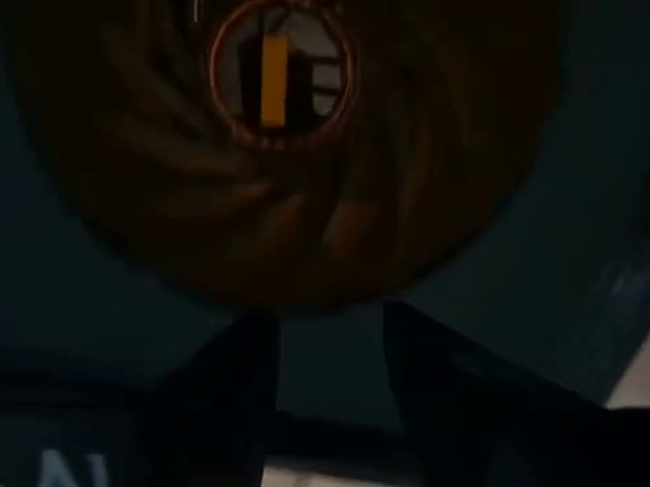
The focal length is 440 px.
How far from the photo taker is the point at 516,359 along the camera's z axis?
22.3cm

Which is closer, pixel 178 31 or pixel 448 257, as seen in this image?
pixel 178 31

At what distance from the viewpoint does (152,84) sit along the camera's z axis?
0.160 meters

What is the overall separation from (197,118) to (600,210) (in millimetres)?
179

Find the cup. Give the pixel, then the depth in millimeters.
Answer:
(268, 161), 175 millimeters

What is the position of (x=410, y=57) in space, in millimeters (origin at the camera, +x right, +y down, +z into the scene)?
(33, -71, 169)

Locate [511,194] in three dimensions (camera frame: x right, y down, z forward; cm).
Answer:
(8.1, -2.1, 19.5)

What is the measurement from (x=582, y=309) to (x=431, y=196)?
0.098 meters

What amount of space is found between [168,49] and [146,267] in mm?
88

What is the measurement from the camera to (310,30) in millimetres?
160

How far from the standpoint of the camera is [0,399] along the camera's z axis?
190mm

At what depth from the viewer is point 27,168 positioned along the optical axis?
0.166 m

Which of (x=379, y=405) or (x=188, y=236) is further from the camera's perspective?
(x=379, y=405)

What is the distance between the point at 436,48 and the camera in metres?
0.169

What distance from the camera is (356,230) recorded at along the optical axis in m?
0.191

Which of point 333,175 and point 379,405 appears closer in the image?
point 333,175

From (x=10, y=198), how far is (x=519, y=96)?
0.688 ft

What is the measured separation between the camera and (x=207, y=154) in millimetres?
171
